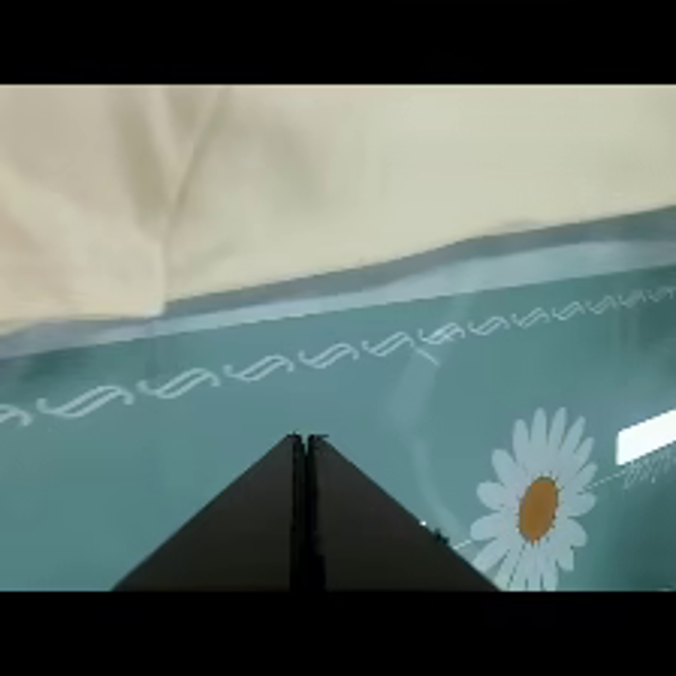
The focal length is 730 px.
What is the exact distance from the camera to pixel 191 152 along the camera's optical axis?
26.2 centimetres

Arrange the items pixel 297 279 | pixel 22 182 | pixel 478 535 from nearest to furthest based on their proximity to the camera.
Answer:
1. pixel 22 182
2. pixel 297 279
3. pixel 478 535

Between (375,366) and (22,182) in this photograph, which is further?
(375,366)

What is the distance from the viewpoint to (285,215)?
290mm

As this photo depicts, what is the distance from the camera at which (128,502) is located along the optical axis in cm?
26.5

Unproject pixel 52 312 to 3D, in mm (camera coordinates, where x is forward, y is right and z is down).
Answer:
(240, -87, -12)

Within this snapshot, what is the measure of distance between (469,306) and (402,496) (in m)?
0.100

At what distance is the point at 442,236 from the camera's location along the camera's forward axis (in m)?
0.346

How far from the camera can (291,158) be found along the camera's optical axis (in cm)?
28.8

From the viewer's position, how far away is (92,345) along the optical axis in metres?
0.249

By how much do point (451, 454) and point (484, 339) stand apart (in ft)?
0.202

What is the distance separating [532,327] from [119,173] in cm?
24.5

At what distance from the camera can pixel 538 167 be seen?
382 millimetres

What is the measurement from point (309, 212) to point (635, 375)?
0.283 metres

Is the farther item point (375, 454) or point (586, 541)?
point (586, 541)

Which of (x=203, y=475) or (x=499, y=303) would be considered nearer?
(x=203, y=475)

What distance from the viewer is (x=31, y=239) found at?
0.763 feet

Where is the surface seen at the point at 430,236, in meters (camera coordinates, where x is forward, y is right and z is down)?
(0.341, 0.054, -0.053)

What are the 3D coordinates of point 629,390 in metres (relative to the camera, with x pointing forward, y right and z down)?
(0.469, 0.203, 0.027)

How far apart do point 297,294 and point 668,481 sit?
35.7 centimetres

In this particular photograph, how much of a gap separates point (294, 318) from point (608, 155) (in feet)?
0.774

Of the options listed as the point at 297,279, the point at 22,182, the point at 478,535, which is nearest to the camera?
the point at 22,182

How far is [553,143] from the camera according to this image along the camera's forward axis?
0.387m
